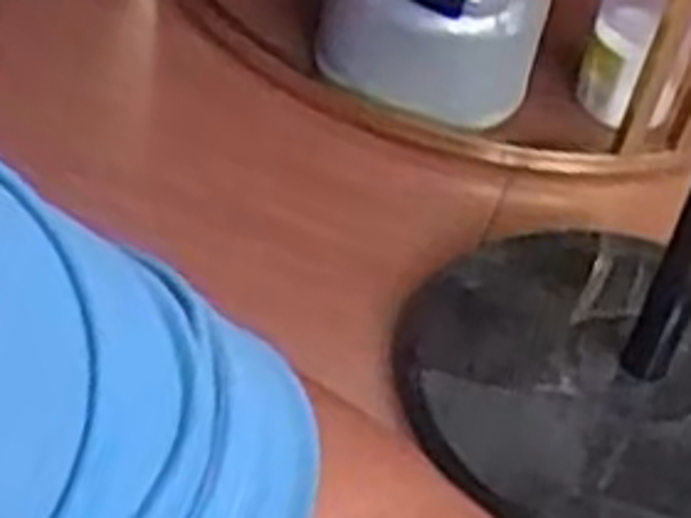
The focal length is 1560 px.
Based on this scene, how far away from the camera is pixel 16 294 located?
0.271m

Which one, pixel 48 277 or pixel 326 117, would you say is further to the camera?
pixel 326 117

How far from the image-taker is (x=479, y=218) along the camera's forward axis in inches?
53.25

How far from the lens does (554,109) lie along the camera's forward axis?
1441mm

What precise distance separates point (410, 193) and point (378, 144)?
2.06 inches

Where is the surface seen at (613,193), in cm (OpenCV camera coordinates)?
(24.8, -6.1, 143.5)

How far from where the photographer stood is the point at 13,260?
274 mm

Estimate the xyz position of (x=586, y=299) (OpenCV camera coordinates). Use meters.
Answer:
(0.207, 0.035, 1.330)

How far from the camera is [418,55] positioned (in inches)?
52.73

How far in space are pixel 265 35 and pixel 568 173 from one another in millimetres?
303

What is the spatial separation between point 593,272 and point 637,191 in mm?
168

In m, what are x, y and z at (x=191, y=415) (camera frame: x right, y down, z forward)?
(-0.028, 0.028, 0.285)

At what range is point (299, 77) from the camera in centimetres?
139.4

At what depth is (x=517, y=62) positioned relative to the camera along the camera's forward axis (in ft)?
4.439

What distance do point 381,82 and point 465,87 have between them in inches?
2.90

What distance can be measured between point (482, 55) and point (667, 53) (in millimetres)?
304

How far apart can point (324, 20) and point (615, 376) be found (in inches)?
15.68

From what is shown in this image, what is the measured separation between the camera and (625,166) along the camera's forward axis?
144.1 cm

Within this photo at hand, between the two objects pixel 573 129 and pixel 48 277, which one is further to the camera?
pixel 573 129

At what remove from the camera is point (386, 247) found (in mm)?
1399
